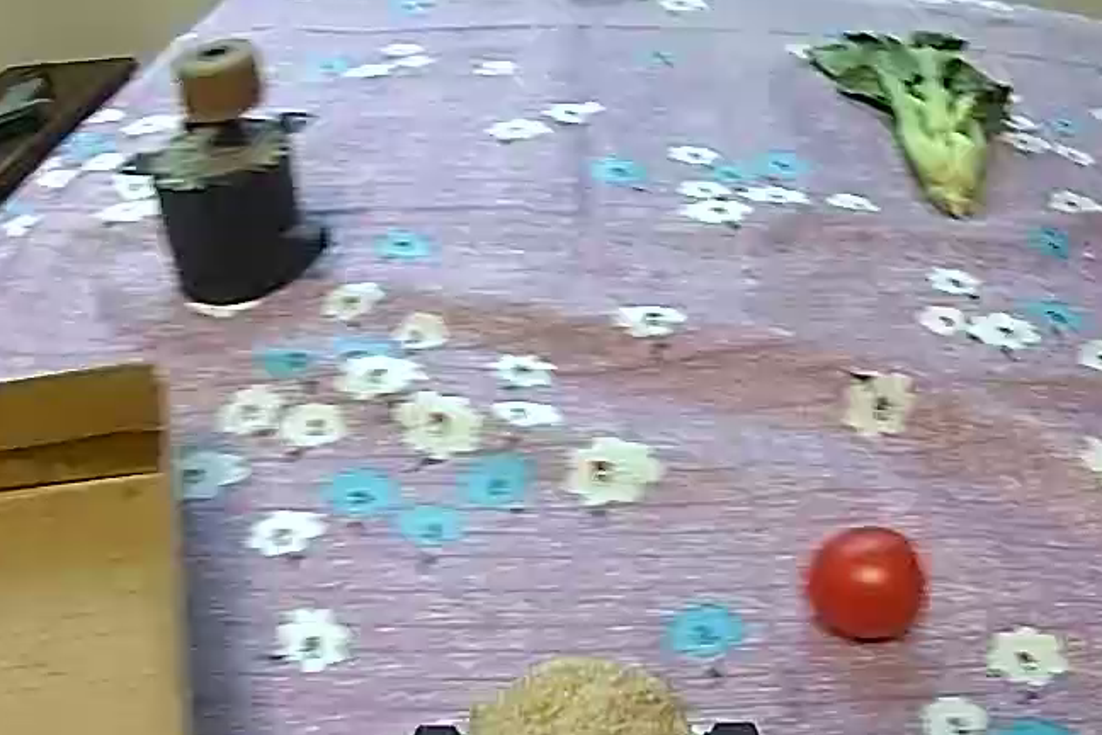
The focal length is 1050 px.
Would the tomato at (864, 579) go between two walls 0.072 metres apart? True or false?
True.
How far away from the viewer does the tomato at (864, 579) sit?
That's 26.3 centimetres.
